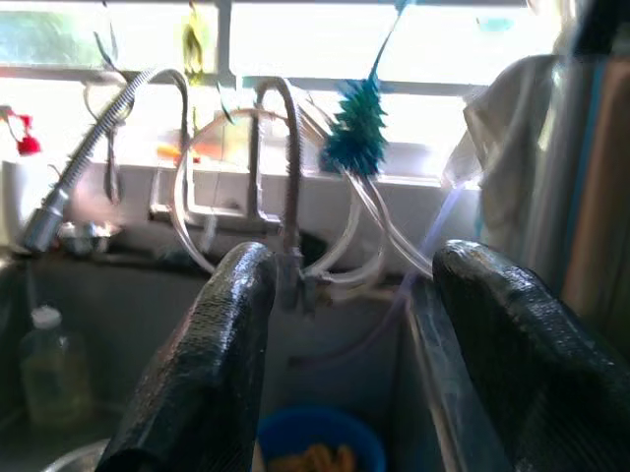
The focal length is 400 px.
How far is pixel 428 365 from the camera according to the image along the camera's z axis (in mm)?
323

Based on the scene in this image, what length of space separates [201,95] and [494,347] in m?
0.537

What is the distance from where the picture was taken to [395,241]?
1.458 feet

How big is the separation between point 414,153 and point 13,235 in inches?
22.00

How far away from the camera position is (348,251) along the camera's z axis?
51.6cm

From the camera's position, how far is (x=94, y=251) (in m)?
0.544

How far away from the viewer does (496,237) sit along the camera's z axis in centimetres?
37.1

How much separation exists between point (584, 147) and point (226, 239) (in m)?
0.400

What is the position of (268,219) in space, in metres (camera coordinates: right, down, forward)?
(-0.061, -0.017, 0.506)

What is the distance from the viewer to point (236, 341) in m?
0.063

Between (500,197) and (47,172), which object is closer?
(500,197)

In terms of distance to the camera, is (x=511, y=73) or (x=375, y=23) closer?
(x=511, y=73)

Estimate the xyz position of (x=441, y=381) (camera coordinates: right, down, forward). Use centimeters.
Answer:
(9.5, 11.2, 29.9)

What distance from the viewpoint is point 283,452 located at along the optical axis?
0.491 m

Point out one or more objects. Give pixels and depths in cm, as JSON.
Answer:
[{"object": "blue brush", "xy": [356, 133], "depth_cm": 34.2}]

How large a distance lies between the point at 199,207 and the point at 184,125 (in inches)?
4.23

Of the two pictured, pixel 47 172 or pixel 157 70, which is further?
pixel 47 172

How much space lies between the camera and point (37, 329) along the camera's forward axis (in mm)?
505
